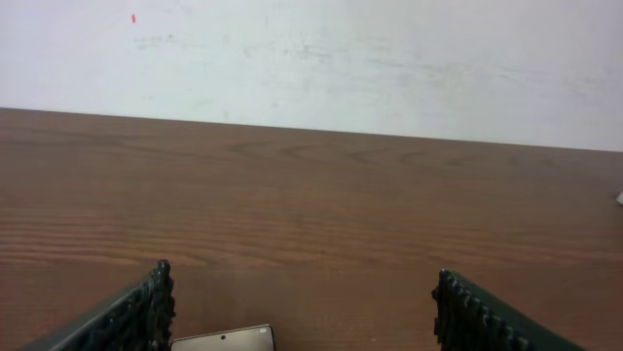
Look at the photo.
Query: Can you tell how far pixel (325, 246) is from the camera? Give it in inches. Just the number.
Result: 14.0
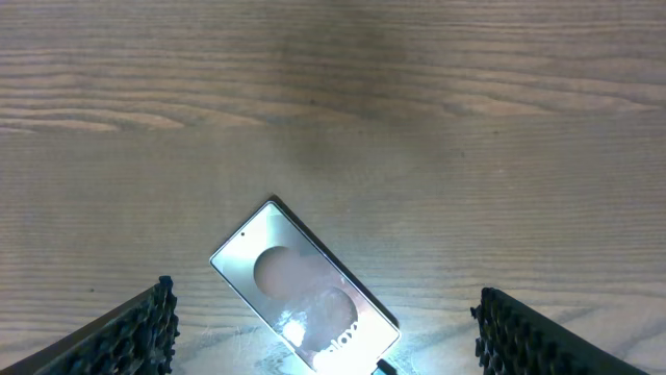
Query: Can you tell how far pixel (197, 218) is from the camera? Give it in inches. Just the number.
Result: 11.9
